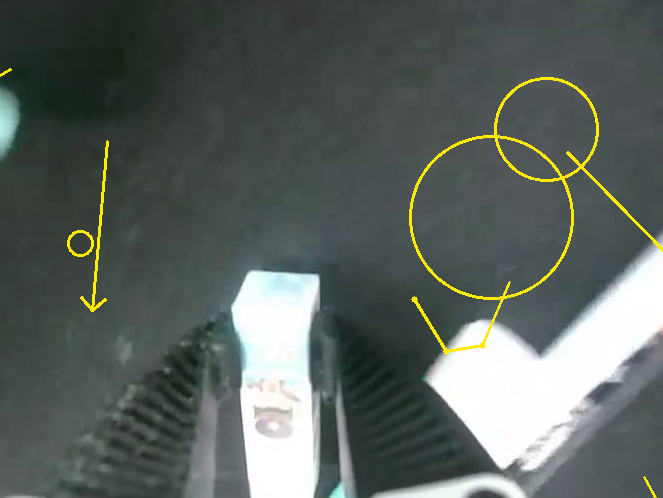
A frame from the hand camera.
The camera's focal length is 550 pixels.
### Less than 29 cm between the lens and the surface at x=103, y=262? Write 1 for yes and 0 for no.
1

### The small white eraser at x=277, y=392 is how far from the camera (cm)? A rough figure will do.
13

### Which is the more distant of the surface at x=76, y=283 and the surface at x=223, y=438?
surface at x=223, y=438

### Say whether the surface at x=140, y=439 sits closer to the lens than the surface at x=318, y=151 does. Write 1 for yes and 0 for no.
1

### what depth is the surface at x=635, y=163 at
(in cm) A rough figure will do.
12

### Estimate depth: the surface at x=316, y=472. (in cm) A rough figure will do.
14

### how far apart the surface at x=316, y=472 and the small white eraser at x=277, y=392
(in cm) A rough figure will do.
3

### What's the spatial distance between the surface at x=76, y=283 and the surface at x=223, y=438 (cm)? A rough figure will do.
6

